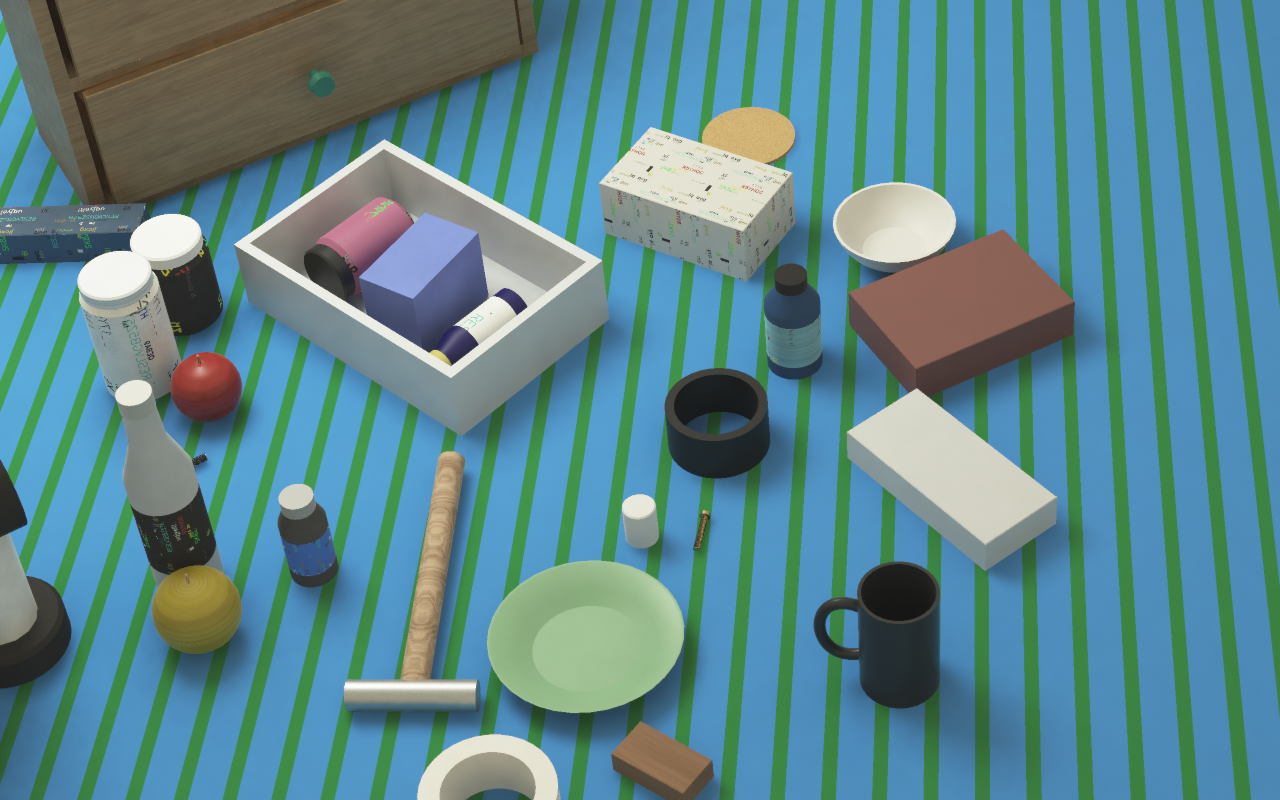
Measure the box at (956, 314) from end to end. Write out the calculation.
True size ≈ 18.0 cm
Edges: (872, 351), (1048, 276)
Size in the image = √((1048 - 872)² + (351 - 276)²) = 191 px
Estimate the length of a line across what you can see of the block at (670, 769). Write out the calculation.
True size ≈ 7.6 cm
Edges: (622, 742), (703, 787)
Size in the image = √((703 - 622)² + (787 - 742)²) = 93 px
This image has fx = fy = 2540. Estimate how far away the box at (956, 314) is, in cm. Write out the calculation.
Distance = focal length × true size / size in the image = 2540 × 18.0 / 191 = 239.4 cm
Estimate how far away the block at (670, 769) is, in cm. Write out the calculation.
Distance = focal length × true size / size in the image = 2540 × 7.6 / 93 = 207.6 cm
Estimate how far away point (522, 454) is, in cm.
231.2
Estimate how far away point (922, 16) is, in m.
2.735
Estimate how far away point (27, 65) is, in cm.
258.1
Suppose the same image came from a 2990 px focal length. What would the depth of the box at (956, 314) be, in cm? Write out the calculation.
Distance = focal length × true size / size in the image = 2990 × 18.0 / 191 = 281.8 cm
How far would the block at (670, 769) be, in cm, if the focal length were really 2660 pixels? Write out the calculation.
Distance = focal length × true size / size in the image = 2660 × 7.6 / 93 = 217.4 cm
